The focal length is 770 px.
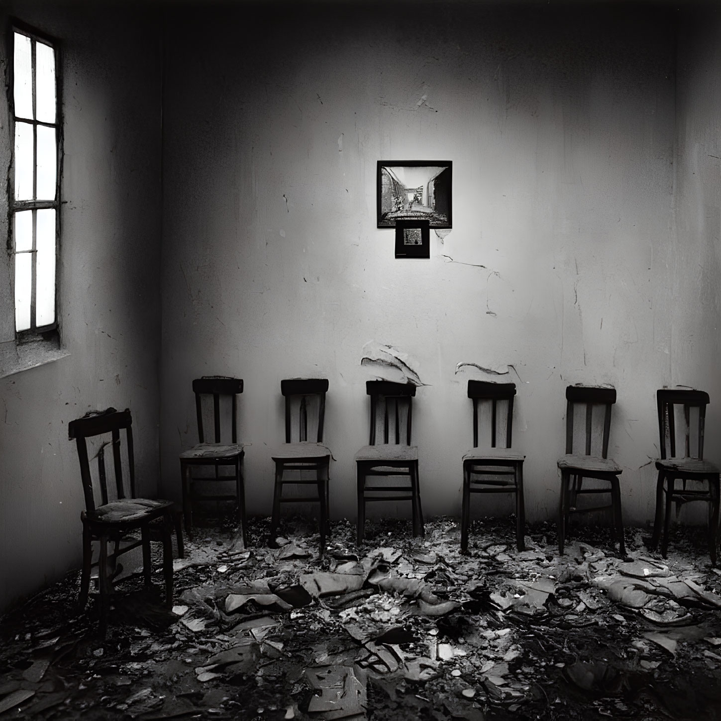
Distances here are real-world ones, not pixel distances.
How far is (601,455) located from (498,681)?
7.09ft

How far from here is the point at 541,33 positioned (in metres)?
4.70

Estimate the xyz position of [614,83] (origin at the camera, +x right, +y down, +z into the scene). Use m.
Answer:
(1.55, -1.69, 4.69)

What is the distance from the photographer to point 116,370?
4.41 m

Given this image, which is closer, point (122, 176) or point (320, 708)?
point (320, 708)

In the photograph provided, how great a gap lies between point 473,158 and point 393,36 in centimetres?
90

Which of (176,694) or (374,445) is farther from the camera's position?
(374,445)

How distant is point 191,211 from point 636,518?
3436mm

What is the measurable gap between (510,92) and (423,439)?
7.33 ft

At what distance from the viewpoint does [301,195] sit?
4.86m

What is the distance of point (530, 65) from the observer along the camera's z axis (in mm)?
4719

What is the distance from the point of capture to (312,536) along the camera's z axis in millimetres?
4641

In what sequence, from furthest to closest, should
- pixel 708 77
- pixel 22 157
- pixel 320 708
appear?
pixel 708 77 > pixel 22 157 > pixel 320 708

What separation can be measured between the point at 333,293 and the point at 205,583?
6.41ft

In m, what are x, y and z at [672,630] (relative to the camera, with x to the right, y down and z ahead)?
(1.41, 1.22, 3.46)

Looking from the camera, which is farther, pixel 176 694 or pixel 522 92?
pixel 522 92

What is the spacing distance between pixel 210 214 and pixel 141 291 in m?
0.68

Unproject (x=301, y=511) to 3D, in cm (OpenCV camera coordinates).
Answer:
(-38, 97, 493)

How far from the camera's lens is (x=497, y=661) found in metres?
3.17

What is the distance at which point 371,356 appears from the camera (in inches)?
194

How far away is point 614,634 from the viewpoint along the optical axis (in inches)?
135

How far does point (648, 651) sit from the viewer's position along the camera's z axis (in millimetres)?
3266

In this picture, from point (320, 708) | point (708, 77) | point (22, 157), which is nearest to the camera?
point (320, 708)
